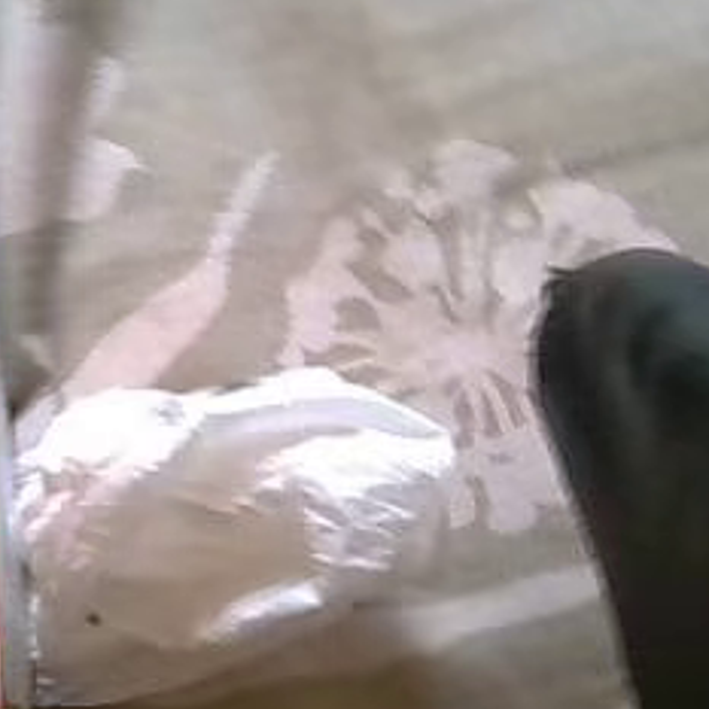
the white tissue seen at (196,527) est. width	3.5 cm
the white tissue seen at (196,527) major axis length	5.6 cm
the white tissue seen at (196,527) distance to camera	16.4 cm
